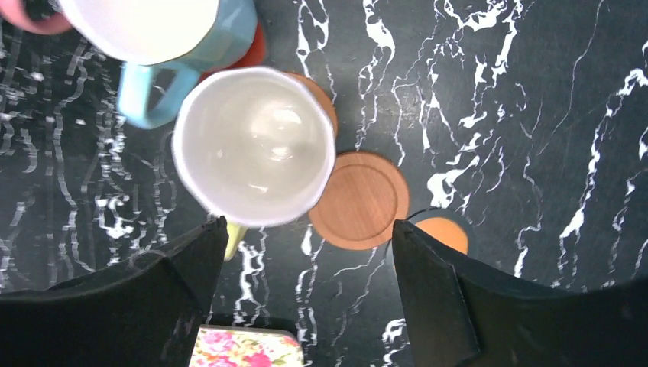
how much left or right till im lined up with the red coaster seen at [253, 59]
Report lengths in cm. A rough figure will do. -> Something like 5 centimeters left.
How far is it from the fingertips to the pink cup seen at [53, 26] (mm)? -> Around 213 millimeters to the pink cup seen at [53, 26].
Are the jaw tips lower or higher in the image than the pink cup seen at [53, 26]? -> The jaw tips are lower in the image.
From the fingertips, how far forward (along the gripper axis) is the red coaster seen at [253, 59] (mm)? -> Roughly 171 millimeters.
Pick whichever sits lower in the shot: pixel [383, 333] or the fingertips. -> Pixel [383, 333] is lower in the shot.
